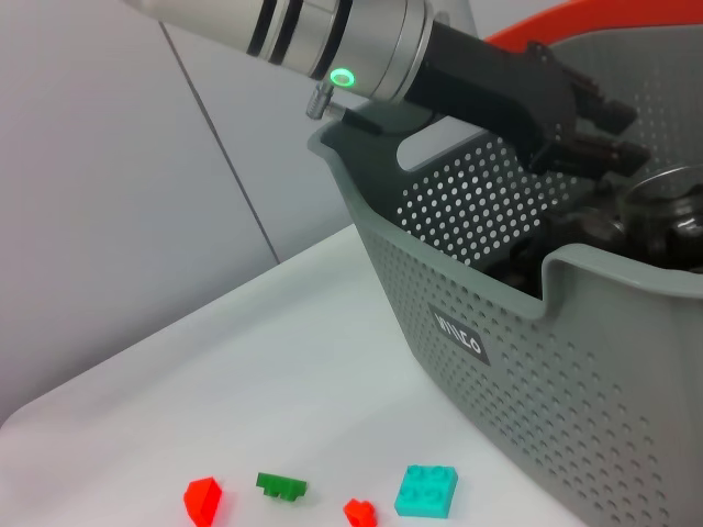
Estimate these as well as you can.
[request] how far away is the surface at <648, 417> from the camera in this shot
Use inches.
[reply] 9.5 inches
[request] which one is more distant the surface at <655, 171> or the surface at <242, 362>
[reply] The surface at <242, 362>
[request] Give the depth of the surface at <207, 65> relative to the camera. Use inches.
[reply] 27.8 inches
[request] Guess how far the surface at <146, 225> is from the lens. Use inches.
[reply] 29.0 inches
